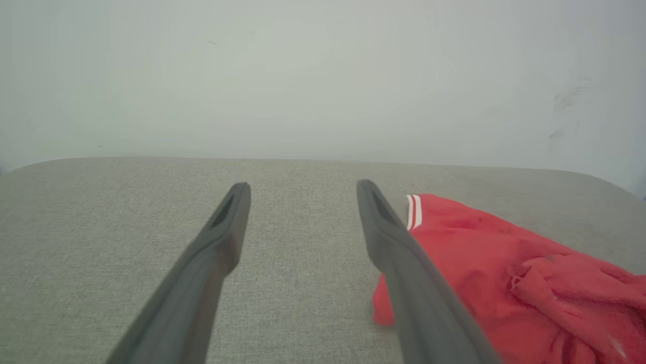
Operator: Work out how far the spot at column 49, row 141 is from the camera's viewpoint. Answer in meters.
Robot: Its depth is about 0.552 m.
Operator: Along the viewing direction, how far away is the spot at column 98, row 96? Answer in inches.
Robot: I'd say 20.3 in.
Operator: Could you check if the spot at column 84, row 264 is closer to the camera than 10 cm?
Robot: No
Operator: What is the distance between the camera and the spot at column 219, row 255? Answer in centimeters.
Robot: Depth: 7.4 cm.
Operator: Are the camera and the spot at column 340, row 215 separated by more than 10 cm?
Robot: Yes
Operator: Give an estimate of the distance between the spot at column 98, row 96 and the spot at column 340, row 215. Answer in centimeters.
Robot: I'd say 56.0 cm.
